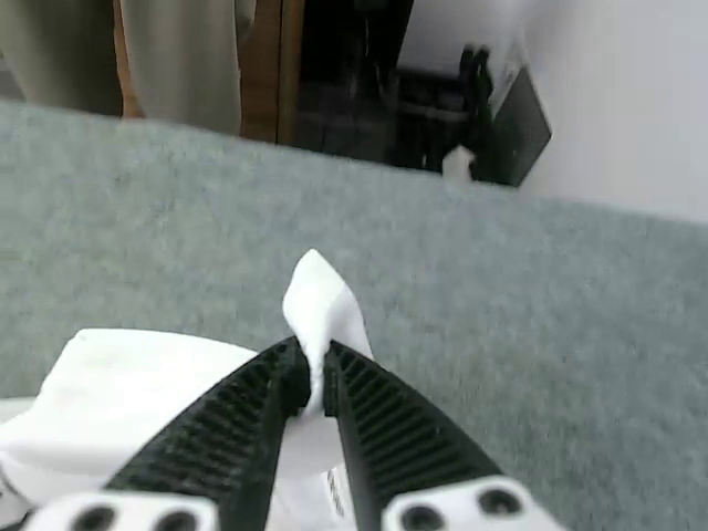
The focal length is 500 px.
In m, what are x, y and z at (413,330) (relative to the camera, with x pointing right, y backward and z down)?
(0.045, -0.348, 0.049)

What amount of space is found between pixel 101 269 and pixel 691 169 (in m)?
0.625

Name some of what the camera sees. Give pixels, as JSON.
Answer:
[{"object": "white shirt", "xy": [322, 300]}]

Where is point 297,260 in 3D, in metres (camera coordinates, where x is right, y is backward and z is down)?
(-0.038, -0.374, 0.001)

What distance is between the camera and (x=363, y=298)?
0.360 m

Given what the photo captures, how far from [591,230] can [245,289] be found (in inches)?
10.96

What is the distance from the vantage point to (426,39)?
125.5cm

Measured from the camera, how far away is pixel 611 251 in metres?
0.397

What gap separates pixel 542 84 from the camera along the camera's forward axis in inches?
39.09

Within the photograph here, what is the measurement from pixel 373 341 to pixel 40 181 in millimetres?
291

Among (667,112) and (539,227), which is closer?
(539,227)

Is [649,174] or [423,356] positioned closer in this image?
[423,356]

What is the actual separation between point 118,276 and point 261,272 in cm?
9.9

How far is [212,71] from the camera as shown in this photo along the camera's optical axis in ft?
2.172

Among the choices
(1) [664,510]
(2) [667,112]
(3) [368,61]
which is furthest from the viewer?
(3) [368,61]

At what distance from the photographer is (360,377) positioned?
112 millimetres

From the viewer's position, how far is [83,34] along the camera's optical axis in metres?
0.645

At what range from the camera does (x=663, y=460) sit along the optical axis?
1.019 ft
